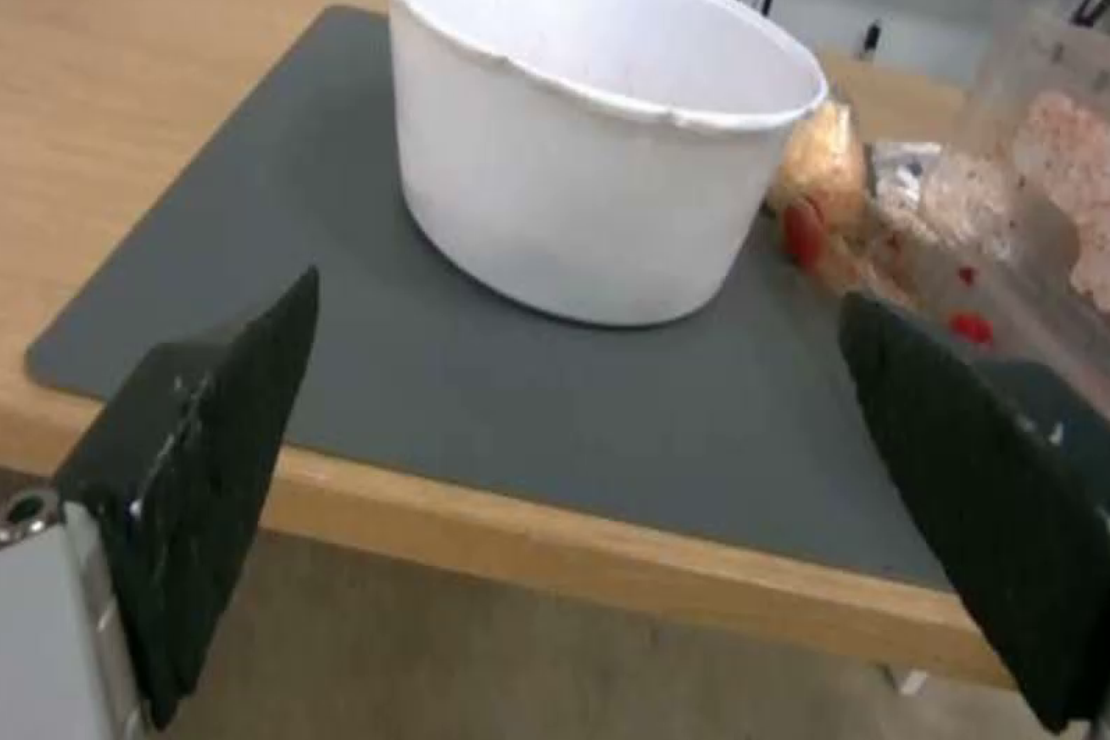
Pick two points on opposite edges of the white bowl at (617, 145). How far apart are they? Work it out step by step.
Real span ≈ 17.7 cm
Edge pixels: (392, 33), (754, 214)
Apparent span = √((754 - 392)² + (214 - 33)²) = 405 px
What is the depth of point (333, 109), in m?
0.422
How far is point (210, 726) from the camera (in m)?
0.980
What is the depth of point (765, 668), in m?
1.173
